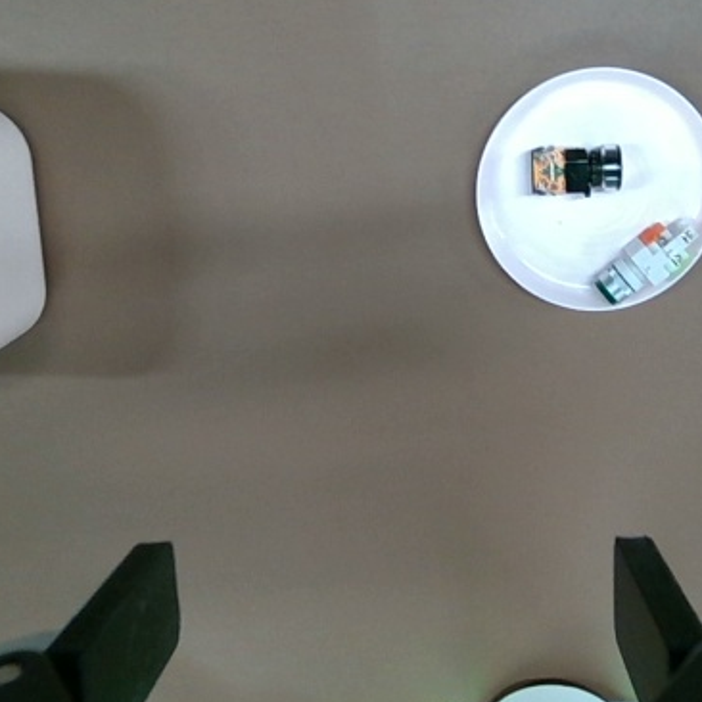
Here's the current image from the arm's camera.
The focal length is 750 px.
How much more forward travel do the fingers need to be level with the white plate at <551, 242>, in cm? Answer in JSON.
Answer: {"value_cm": 43.1}
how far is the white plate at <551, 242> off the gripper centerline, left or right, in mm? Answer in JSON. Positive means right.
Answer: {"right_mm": 100}
